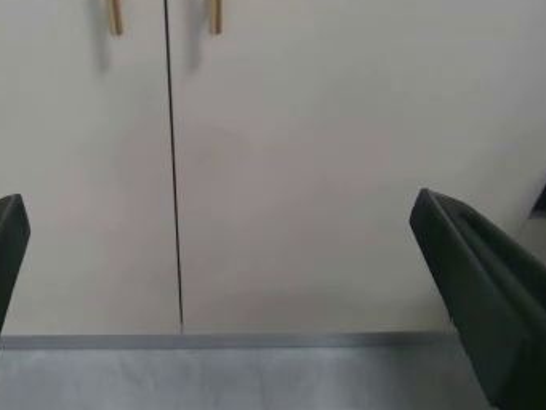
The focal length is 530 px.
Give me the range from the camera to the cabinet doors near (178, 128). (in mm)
505 millimetres.
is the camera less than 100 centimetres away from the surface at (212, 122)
Yep.
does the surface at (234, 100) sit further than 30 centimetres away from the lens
Yep.
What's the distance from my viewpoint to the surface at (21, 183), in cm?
51.4 centimetres.
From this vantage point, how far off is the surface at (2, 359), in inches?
29.5 inches.
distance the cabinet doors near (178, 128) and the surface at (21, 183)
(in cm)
17.7 centimetres.
